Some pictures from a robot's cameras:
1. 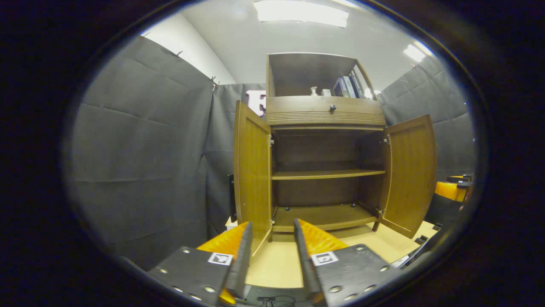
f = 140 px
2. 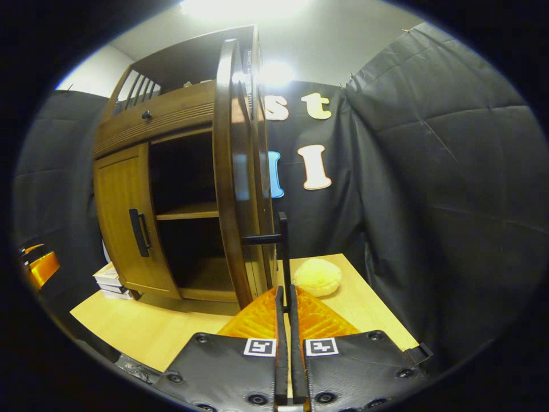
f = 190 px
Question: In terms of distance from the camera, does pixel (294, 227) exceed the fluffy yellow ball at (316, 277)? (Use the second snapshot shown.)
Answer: yes

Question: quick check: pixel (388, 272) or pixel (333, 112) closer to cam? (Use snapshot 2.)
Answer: Pixel (388, 272) sits closer.

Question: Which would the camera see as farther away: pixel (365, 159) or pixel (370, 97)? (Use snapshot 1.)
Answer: It's pixel (365, 159).

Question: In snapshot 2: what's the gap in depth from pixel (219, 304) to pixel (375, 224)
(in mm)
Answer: Around 411 millimeters, I think.

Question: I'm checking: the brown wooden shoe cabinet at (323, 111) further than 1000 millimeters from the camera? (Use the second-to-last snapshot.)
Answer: no

